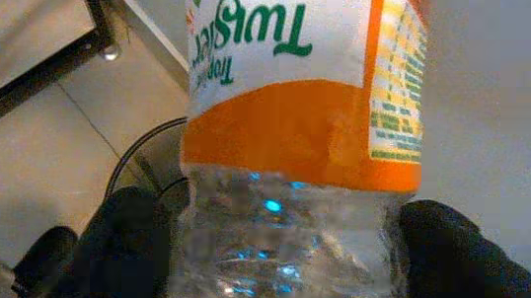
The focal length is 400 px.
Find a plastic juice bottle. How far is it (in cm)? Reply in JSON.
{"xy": [301, 144], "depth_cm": 7.0}
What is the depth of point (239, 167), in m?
0.07
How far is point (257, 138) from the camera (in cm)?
7.2
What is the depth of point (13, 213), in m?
0.65
